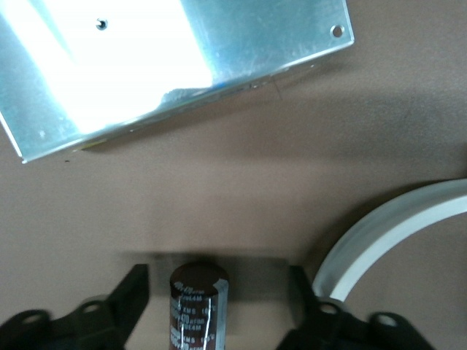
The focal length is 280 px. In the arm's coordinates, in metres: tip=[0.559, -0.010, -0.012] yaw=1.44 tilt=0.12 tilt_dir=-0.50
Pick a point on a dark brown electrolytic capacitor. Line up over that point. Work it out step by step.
Dark brown electrolytic capacitor: pixel (198, 305)
Where the gripper would land: (218, 284)
Error right in the image ≈ -0.006 m
Error up in the image ≈ 0.009 m, after correcting for the viewing angle (in raw pixels, the point is below the landing spot)
Image right, in the arm's axes = (cos(yaw), sin(yaw)) = (cos(1.44), sin(1.44)) = (0.130, 0.991)
Image up, in the arm's axes = (-sin(yaw), cos(yaw)) = (-0.991, 0.130)
Move = error right · image right + error up · image up = -0.006 · (0.130, 0.991) + 0.009 · (-0.991, 0.130) = (-0.010, -0.005) m
Goal = tip + move = (0.559, -0.010) + (-0.010, -0.005) = (0.549, -0.015) m
Distance to move = √((-0.010)² + (-0.005)²) = 0.011 m
Lined up to begin with (within 0.02 m)? 0.011 < 0.02, so yes
